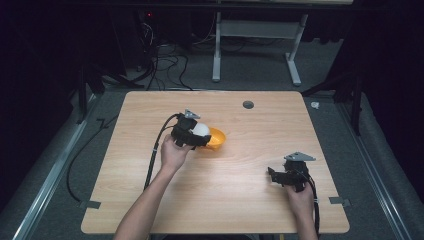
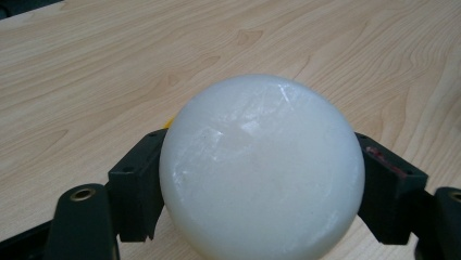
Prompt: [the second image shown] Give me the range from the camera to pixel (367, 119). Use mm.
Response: Approximately 233 mm

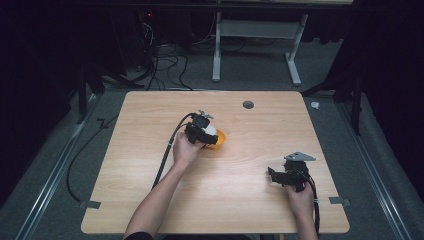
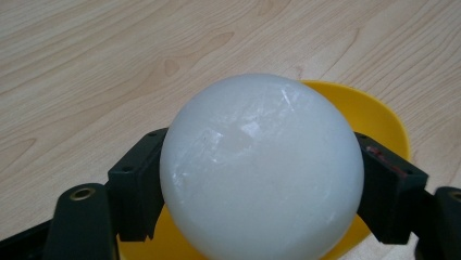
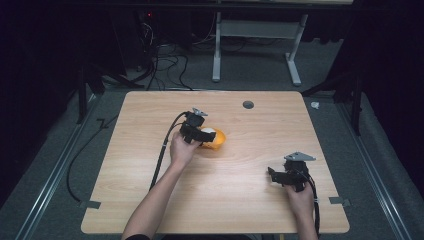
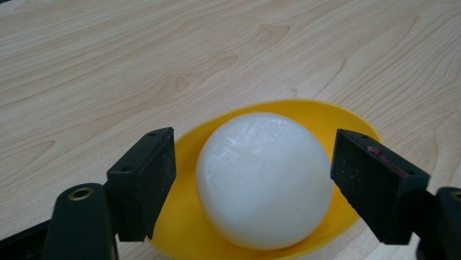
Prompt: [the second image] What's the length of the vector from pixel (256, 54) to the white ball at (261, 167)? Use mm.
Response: Approximately 221 mm

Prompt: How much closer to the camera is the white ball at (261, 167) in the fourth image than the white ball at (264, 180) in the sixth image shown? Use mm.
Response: 36 mm

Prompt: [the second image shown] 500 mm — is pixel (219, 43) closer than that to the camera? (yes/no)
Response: Yes

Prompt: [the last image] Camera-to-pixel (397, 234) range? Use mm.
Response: Approximately 69 mm

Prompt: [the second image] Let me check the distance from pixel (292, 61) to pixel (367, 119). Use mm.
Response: Approximately 100 mm

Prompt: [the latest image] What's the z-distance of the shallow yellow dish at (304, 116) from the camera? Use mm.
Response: Approximately 137 mm

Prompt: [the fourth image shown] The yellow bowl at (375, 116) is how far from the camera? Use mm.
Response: Approximately 108 mm

